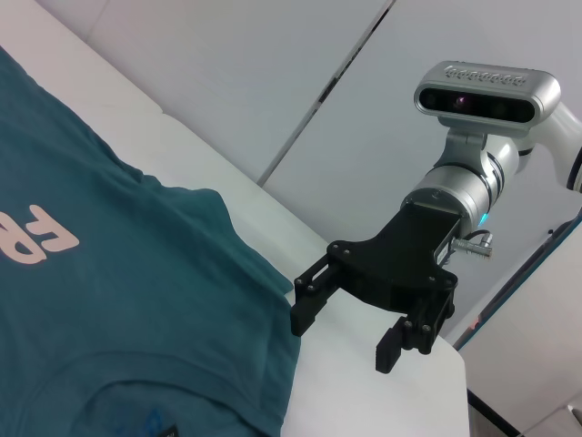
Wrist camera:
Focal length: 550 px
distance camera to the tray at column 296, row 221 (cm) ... Not in frame.
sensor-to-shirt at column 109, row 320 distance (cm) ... 36.2
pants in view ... No.
